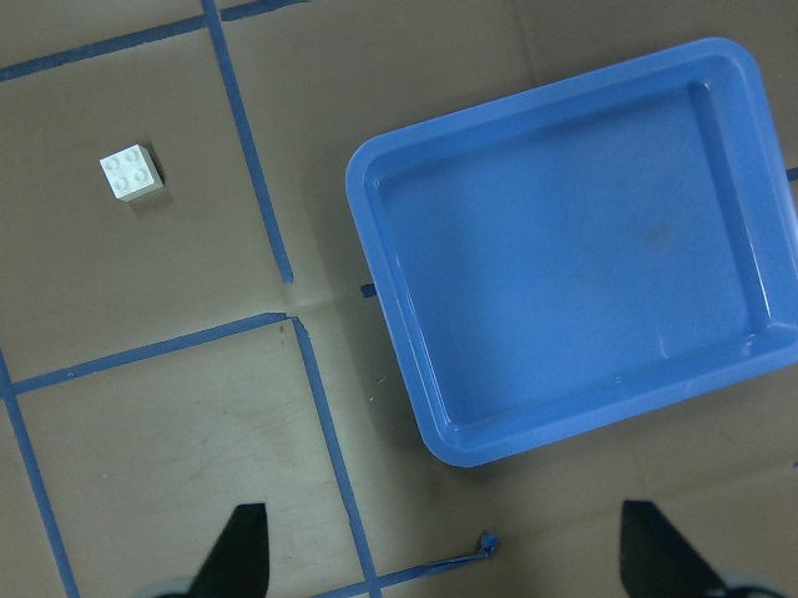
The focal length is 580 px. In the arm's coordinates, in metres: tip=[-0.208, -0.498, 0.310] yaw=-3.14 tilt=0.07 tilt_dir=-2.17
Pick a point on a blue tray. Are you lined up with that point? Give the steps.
Blue tray: at (580, 243)
Where the gripper would land: (405, 357)
Gap right in the picture ≈ 0.147 m
Gap up in the picture ≈ 0.087 m
Picture right, in the arm's axes = (cos(yaw), sin(yaw)) = (cos(-3.14), sin(-3.14)) = (-1.000, -0.002)
Picture up, in the arm's axes = (-sin(yaw), cos(yaw)) = (0.002, -1.000)
Move = gap right · picture right + gap up · picture up = 0.147 · (-1.000, -0.002) + 0.087 · (0.002, -1.000) = (-0.147, -0.087) m
Target = tip + move = (-0.208, -0.498) + (-0.147, -0.087) = (-0.355, -0.585) m
Length of the move = √((-0.147)² + (-0.087)²) = 0.171 m
Lined up (within 0.02 m)? 0.171 ≥ 0.02, so no
